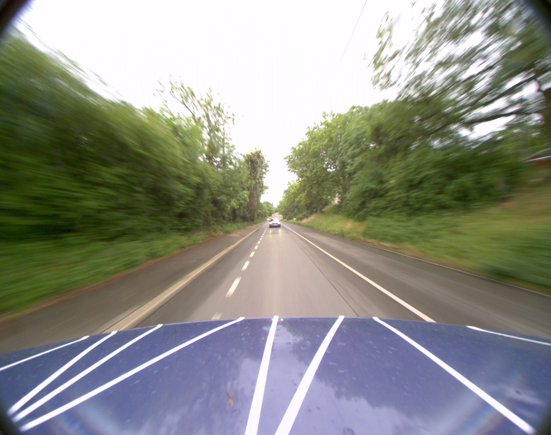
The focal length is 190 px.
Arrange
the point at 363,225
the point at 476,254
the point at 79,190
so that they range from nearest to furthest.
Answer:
the point at 79,190
the point at 476,254
the point at 363,225

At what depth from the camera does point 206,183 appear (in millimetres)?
9650

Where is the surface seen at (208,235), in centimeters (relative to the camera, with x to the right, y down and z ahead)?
(-479, 113, 1359)

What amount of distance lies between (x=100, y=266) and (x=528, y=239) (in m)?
11.6

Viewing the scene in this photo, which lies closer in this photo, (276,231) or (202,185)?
(202,185)

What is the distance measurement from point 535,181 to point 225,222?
20146 mm

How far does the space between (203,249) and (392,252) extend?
9.09m

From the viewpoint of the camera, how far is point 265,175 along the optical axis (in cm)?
3951

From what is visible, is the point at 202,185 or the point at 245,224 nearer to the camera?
the point at 202,185

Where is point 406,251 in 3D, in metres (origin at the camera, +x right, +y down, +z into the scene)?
(5.69, 1.41, 8.50)

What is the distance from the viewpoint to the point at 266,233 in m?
19.9

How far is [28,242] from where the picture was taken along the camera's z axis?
157 inches

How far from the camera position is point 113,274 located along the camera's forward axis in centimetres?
457

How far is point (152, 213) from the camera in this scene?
280 inches

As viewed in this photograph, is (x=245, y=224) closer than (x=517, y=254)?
No

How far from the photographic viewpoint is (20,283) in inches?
125

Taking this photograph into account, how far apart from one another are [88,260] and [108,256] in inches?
22.2

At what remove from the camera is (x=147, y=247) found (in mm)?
7232

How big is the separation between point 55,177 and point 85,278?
2.17 metres

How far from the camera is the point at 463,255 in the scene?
626cm

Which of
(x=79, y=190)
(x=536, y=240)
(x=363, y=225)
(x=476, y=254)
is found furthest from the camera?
(x=363, y=225)

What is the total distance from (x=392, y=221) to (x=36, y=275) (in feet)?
46.6

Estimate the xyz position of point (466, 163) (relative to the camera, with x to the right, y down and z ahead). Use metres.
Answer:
(8.25, -2.44, 8.39)
